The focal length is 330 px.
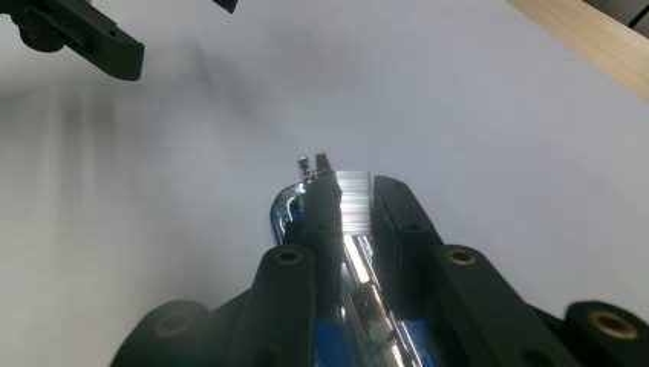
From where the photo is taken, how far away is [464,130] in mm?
222

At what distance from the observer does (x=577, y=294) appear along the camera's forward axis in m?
0.158

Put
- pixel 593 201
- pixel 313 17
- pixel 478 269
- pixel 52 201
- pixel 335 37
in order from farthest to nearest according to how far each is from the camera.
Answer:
pixel 313 17
pixel 335 37
pixel 52 201
pixel 593 201
pixel 478 269

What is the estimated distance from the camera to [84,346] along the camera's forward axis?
0.519 feet

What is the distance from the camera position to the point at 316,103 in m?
0.247

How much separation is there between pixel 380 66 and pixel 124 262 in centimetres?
22.5

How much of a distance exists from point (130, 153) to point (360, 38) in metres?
0.207

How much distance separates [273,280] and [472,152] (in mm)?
186

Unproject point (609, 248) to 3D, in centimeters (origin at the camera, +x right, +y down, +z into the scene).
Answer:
(14.7, 3.4, 17.0)

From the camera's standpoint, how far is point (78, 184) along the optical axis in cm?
21.6

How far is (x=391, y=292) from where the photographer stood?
3.17 inches

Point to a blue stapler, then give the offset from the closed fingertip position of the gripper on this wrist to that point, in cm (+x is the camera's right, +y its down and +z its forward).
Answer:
[283,211], offset (-3.0, 0.9, 6.4)

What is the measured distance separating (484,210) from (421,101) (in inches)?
3.69

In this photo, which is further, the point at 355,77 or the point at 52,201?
the point at 355,77

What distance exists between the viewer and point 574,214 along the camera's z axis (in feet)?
0.596

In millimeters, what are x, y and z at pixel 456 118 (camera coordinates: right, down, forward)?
(92, -45, 229)

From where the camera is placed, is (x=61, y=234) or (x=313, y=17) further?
(x=313, y=17)

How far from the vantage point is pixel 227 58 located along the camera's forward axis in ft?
0.944
